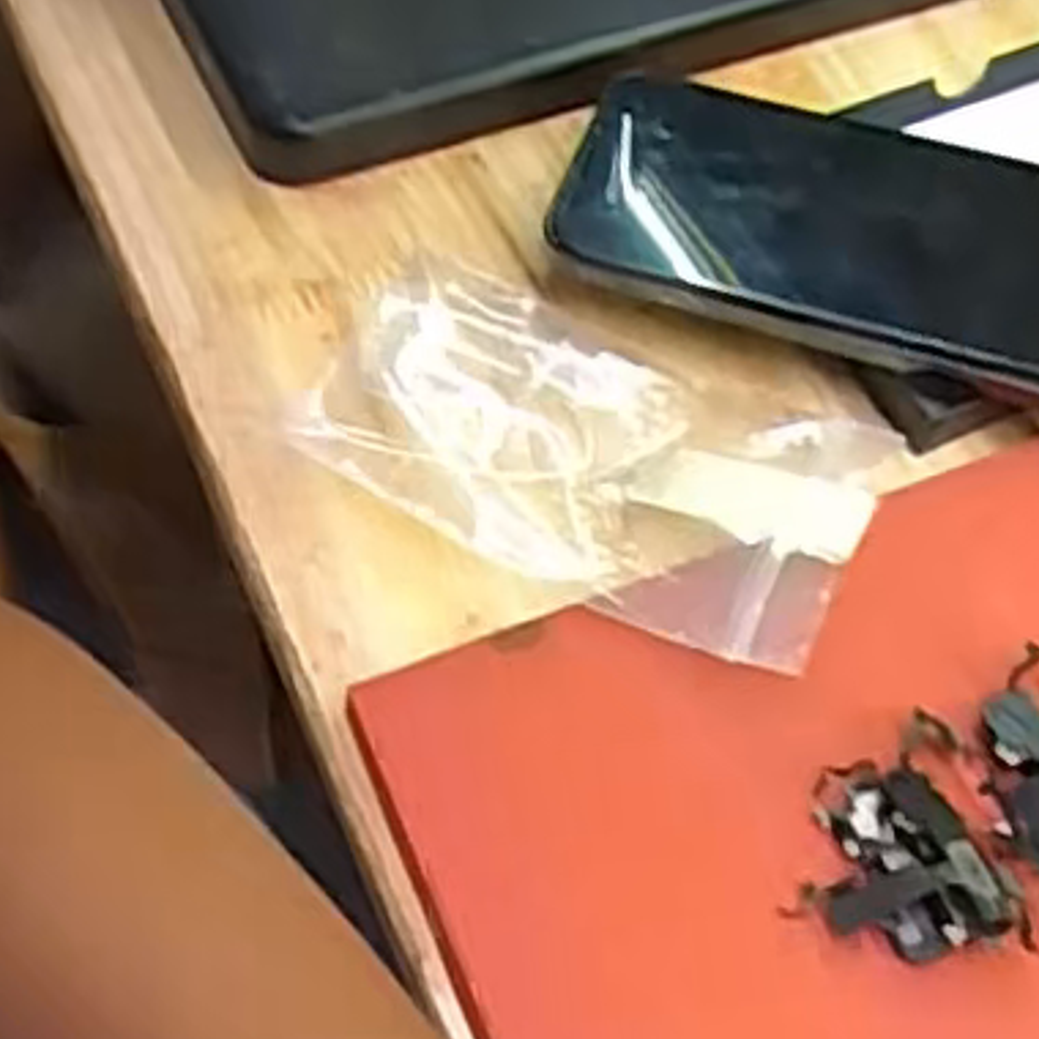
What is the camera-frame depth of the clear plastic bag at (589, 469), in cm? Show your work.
Edge pixels: (326, 363), (843, 571)
True span across the view ≈ 13.3 cm
Span in the image = √((843 − 326)² + (571 − 363)²) = 557 px
Focal length ≈ 1620 px
Depth = focal length × true span / span in the image = 1620 × 13.3 / 557 = 38.7 cm
